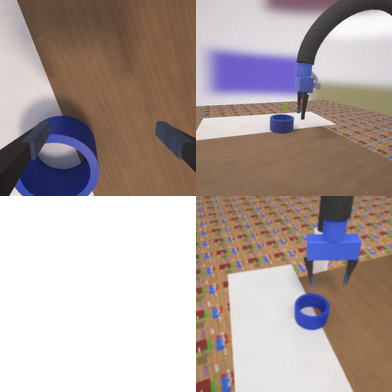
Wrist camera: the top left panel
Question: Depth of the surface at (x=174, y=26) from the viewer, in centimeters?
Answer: 16.2

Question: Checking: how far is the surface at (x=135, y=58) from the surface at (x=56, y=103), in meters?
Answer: 0.115

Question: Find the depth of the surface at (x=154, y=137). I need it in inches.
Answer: 7.8

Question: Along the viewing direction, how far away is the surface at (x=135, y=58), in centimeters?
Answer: 16.7

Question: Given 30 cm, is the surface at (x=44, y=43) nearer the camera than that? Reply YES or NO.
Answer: YES

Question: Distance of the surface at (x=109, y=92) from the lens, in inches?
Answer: 6.9

